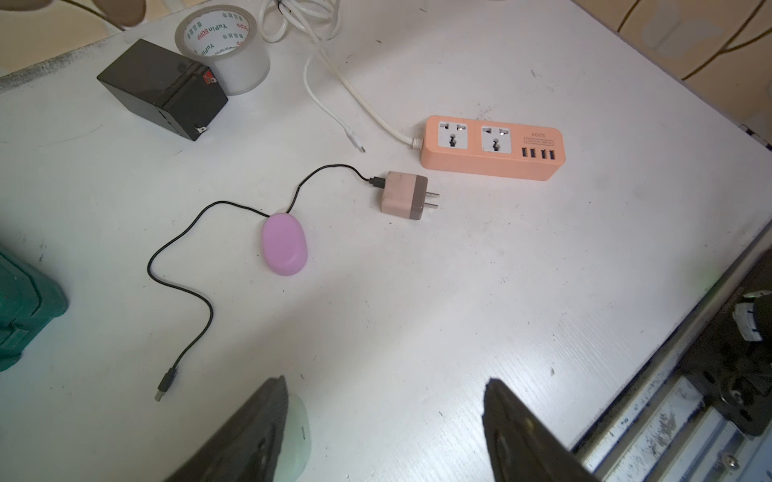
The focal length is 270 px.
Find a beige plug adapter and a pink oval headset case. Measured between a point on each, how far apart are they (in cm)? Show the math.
Beige plug adapter: pixel (403, 195), depth ~ 28.3 cm
Pink oval headset case: pixel (284, 244), depth ~ 26.0 cm
Gap across the image ~ 12.6 cm
Depth gap = 28.3 - 26.0 = 2.3 cm
Total distance = sqrt(gap across the image**2 + depth gap**2) = sqrt(12.6**2 + 2.3**2) = 12.8 cm
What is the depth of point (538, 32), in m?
0.41
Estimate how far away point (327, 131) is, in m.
0.34
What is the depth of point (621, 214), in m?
0.31
